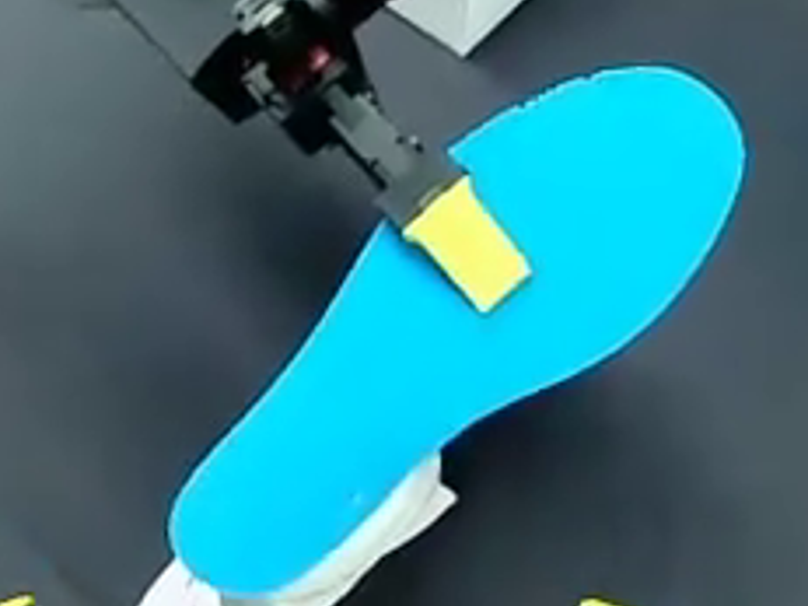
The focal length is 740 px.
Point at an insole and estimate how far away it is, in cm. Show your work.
Pixel: (613, 176)
Endpoints: (379, 228), (506, 408)
Size in pixels = √((506 - 379)² + (408 - 228)²) = 220 px
Actual size ≈ 7.3 cm
Distance from the camera = focal length · actual size / size in pixels = 740 · 7.3 / 220 = 24.6 cm
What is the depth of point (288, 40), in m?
0.21
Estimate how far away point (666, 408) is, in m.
0.48
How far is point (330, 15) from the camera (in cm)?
20.7
